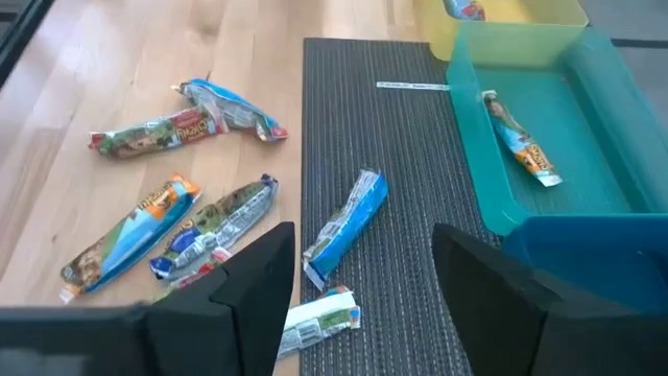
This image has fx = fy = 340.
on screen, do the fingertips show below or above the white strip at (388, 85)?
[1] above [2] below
2
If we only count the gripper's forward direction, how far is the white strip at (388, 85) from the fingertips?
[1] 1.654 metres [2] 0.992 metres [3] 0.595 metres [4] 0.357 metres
4
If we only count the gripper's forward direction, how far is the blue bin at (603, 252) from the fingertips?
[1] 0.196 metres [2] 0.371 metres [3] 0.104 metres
1
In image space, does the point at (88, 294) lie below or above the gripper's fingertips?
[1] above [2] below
2
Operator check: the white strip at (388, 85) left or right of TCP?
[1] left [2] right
2
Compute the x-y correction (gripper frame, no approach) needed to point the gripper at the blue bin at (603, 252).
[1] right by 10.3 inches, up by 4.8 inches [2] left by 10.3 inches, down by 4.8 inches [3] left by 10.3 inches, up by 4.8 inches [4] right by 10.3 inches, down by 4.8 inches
4
